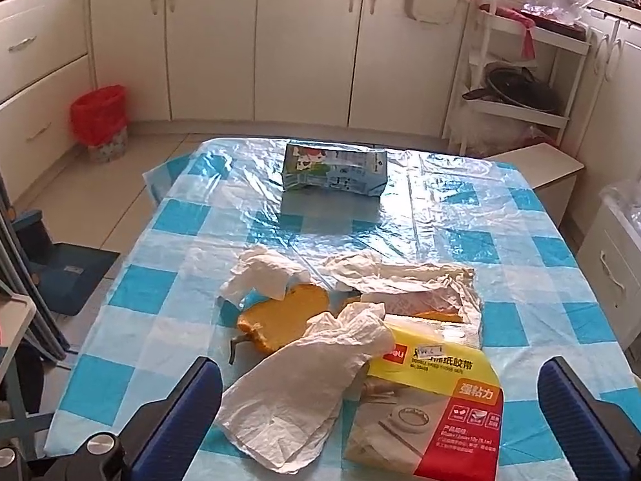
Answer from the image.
The real-world width of the blue-green carton at column 331, row 166 is close to 5.7cm.
The estimated length of the blue-green carton at column 331, row 166 is 12.5cm.
The distance from the camera to the yellow-and-red tape packet at column 437, row 411 is 25.1cm.
From the crumpled white plastic bag at column 303, row 399 to the table at column 516, row 224 it is 35.3cm.
Looking at the blue-green carton at column 331, row 166 and the orange-yellow scrap at column 284, row 320, the one further back is the blue-green carton.
From the yellow-and-red tape packet at column 437, row 411 to the orange-yellow scrap at column 284, row 320 it is 13.8cm.
From the camera's viewpoint, the farther of the crumpled white plastic bag at column 303, row 399 and the table at column 516, row 224 is the table.
